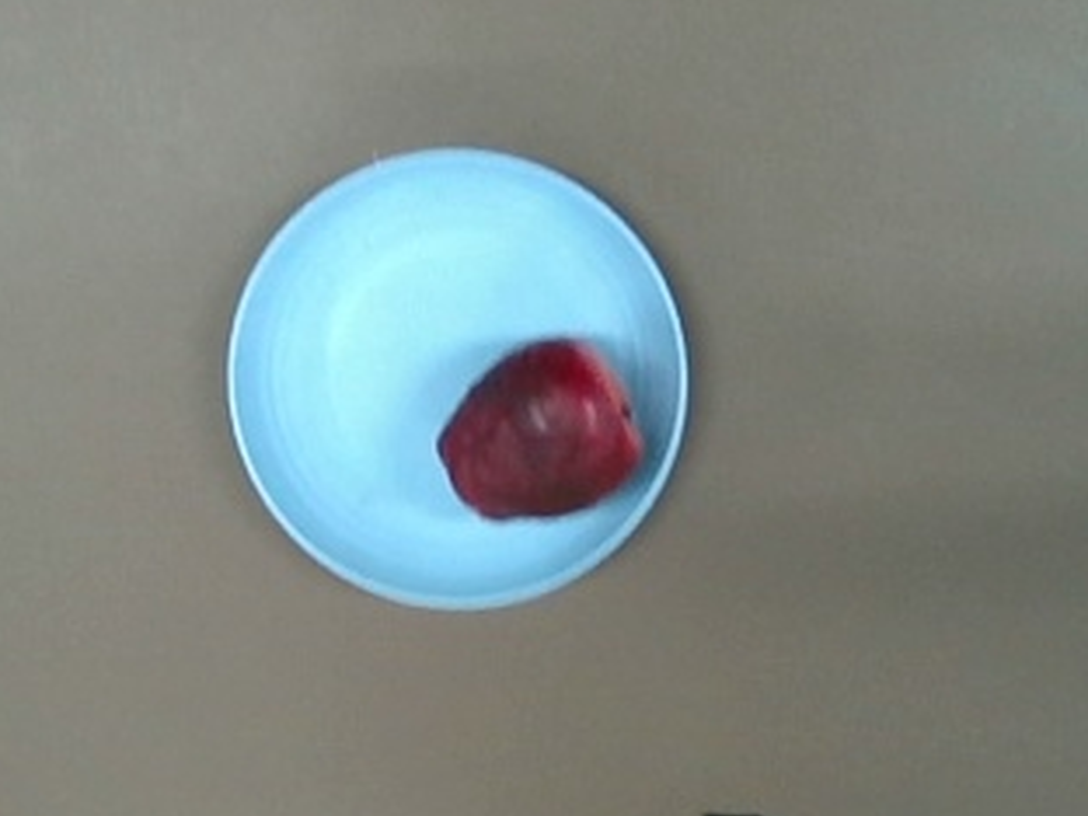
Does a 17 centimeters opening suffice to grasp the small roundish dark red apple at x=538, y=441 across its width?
yep
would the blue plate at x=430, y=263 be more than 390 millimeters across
nope
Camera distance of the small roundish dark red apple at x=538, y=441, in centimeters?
Depth: 54.3 centimeters.
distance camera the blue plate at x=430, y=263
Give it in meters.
I'd estimate 0.596 meters.
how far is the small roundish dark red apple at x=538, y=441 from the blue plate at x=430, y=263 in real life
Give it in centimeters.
10.2 centimeters or so.
